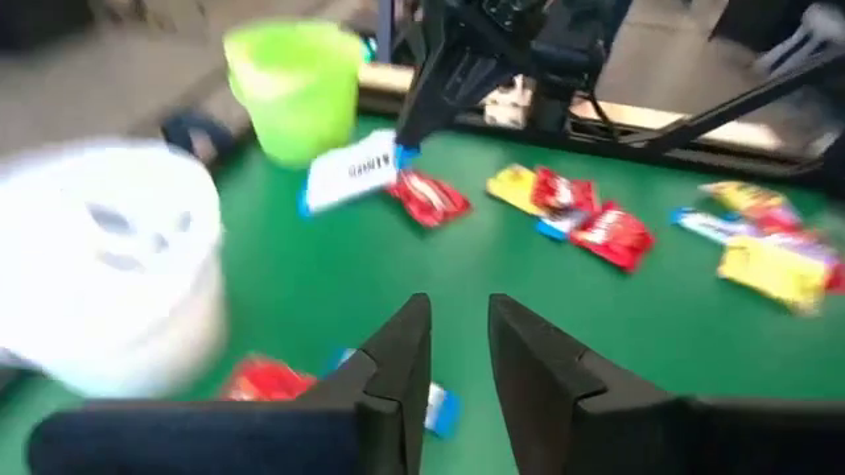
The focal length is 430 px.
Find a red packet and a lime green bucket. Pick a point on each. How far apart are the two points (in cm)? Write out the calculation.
Red packet: pixel (611, 232), depth ≈ 43.9 cm
Lime green bucket: pixel (295, 60), depth ≈ 52.4 cm
Offset in the image plane ≈ 41.3 cm
Depth offset = 52.4 - 43.9 = 8.5 cm
Total distance = √(offset in the image plane² + depth offset²) = √(41.3² + 8.5²) = 42.2 cm
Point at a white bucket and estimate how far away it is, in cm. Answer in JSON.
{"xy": [112, 318], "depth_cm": 21.6}
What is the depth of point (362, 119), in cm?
59.8
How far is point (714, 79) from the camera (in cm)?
295.5
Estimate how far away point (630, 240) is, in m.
0.431
